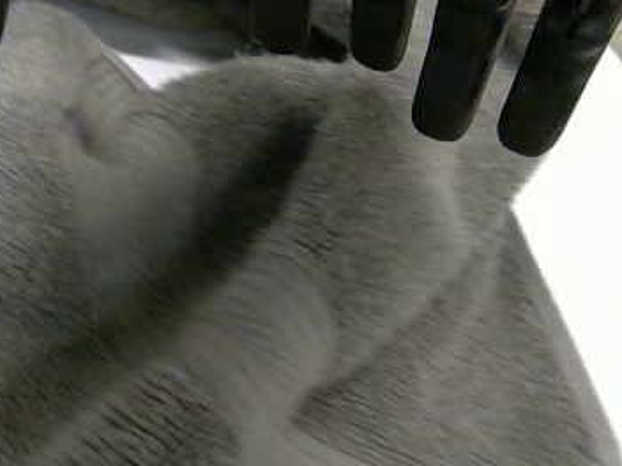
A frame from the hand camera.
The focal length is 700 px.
Query: Checking: how far is point <596, 187> from my camera right now, in cm? Roughly is fine. Number only.
Result: 52
Query: How far into the scene is point <601, 210>, counting from the camera, in cm? Roughly is fine. Number only.
Result: 51
Query: Along the viewing direction, how far away is point <612, 62>, in cm? Roughly is fine. Number only.
Result: 68
Query: Quick sanity check: point <608, 89> more than 90 centimetres out from the camera?
Result: Nope
Query: Does the gap between the lens and point <617, 135> exceed 25 centimetres?
Result: Yep
Query: How long would a straight line from point <608, 89> to point <596, 187> be, in cm? Roughly is fine. Number only.
Result: 16
Query: Distance between point <601, 210> and point <612, 62> please
Use cm. Roughly is fine. Number only.
Result: 24
